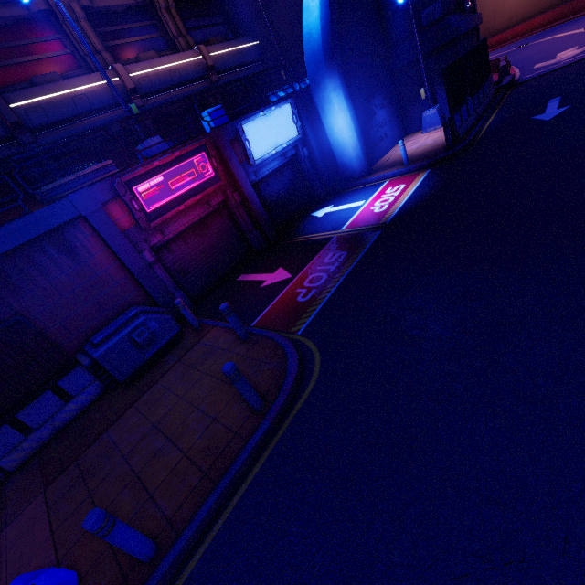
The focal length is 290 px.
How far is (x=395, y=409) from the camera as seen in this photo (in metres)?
4.16

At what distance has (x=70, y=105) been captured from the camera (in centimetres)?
1196

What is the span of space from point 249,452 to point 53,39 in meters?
18.1

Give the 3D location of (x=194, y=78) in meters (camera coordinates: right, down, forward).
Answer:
(-5.33, -11.63, 15.88)

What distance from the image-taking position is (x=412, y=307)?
5703 mm

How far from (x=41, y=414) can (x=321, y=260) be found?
27.8 feet

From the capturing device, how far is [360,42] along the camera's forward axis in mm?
14375

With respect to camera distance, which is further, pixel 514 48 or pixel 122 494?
pixel 514 48

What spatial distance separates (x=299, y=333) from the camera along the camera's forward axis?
21.9 feet

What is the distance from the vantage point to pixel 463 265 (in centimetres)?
604

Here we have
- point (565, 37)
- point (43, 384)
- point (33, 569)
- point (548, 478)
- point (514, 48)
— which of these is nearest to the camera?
point (548, 478)

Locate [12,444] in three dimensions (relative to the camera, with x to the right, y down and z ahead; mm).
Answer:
(-6656, 3616, 6949)

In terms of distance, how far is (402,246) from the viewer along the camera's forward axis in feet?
25.5

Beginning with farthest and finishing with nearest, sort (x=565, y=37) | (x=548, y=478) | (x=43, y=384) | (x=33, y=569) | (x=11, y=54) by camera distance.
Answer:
(x=565, y=37) > (x=11, y=54) > (x=43, y=384) > (x=33, y=569) > (x=548, y=478)

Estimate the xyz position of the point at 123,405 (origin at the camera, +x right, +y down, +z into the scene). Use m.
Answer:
(-4.11, 2.75, 7.14)

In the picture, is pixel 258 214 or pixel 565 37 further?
pixel 565 37

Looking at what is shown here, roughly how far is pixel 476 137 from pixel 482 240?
881cm

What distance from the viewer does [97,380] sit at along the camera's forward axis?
8.10m

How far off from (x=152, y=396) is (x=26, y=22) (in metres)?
16.1

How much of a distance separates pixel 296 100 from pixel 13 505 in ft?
53.8

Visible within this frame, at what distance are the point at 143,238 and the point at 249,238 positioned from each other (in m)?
4.53

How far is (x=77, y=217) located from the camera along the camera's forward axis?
8.17 meters

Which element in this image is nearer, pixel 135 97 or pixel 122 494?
pixel 122 494
